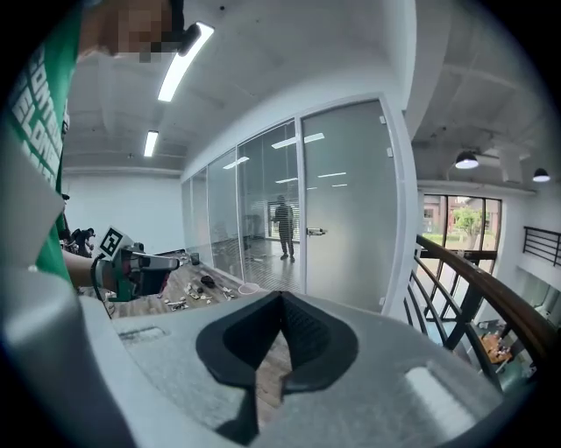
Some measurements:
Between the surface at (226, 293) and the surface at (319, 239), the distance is 1.67 meters.
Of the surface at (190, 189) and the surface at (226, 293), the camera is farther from the surface at (190, 189).
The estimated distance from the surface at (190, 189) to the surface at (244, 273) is 2.86 meters.
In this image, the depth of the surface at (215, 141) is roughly 2.31 meters.
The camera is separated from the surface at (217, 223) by 2.43 meters.
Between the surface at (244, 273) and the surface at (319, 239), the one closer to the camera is the surface at (319, 239).
